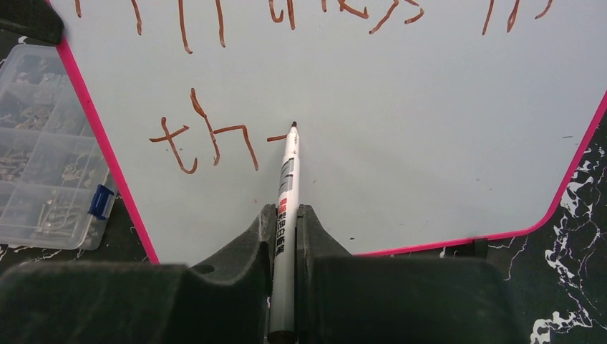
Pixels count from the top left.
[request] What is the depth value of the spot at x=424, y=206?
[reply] Around 250mm.
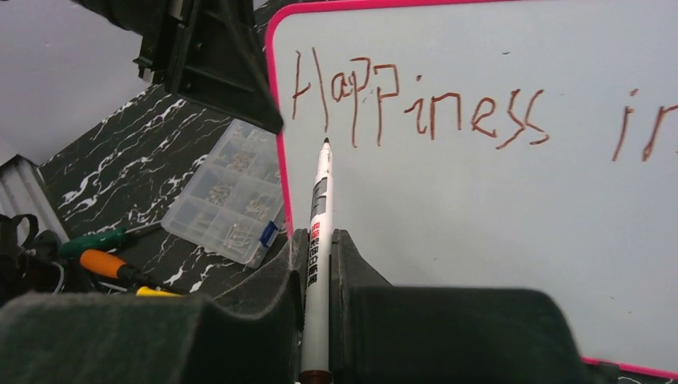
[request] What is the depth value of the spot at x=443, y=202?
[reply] Around 266mm.
